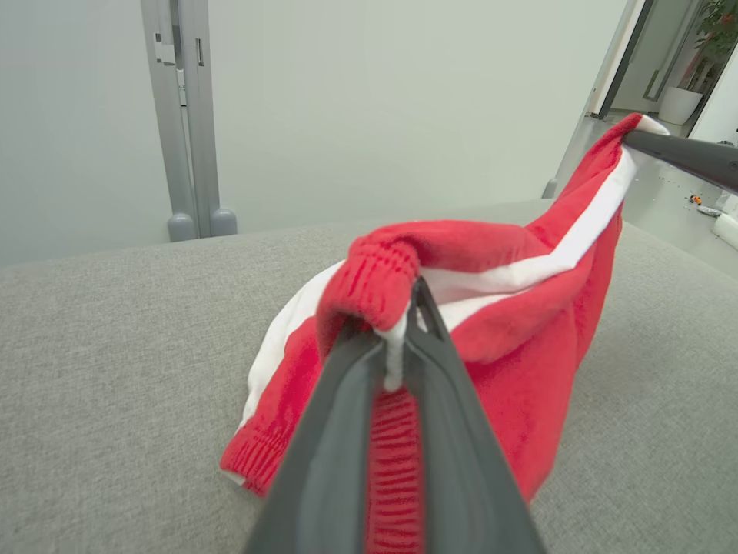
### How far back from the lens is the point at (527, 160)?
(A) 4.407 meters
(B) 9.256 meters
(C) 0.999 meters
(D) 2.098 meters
C

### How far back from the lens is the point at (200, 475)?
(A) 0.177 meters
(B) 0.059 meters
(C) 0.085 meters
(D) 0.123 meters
A

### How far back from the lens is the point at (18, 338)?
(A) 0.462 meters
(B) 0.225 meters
B

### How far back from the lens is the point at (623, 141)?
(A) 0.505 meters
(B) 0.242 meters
B

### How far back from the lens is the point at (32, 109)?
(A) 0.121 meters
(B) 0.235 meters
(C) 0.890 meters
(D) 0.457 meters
D

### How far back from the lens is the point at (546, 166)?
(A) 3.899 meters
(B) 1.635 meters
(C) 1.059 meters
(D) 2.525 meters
C

